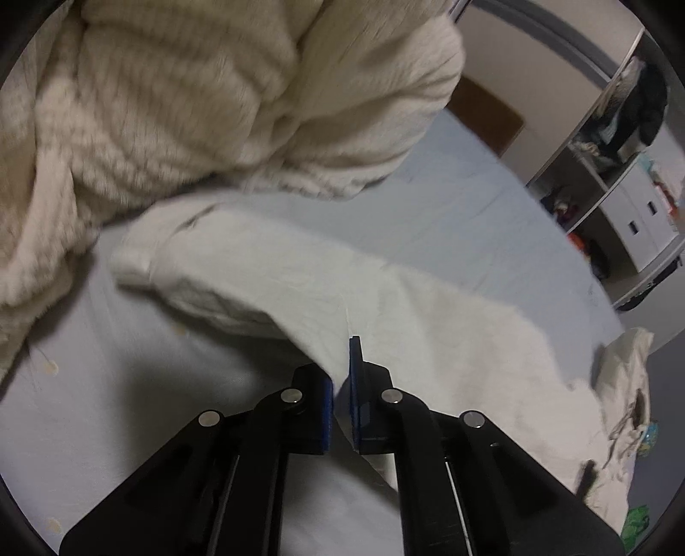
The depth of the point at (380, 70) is 8 inches.
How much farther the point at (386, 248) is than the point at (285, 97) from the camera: 4 inches.
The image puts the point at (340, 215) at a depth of 12 inches.
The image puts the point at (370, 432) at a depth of 3 inches.
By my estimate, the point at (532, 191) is 53 inches from the camera.
